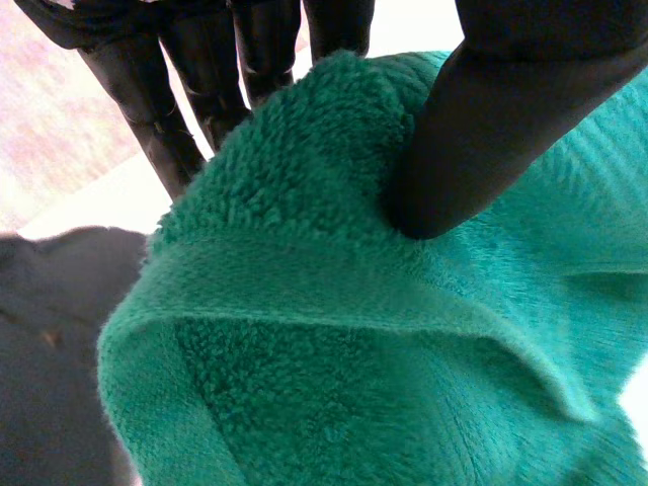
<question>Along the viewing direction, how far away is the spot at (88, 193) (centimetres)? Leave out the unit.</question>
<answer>55.4</answer>
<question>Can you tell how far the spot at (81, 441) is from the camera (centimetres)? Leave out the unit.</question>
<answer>19.3</answer>
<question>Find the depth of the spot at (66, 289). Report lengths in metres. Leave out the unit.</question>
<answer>0.266</answer>
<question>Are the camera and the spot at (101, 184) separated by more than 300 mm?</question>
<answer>yes</answer>
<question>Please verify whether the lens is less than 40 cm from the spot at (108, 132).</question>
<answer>no</answer>
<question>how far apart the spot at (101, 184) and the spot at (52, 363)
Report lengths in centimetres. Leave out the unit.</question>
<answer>42.5</answer>
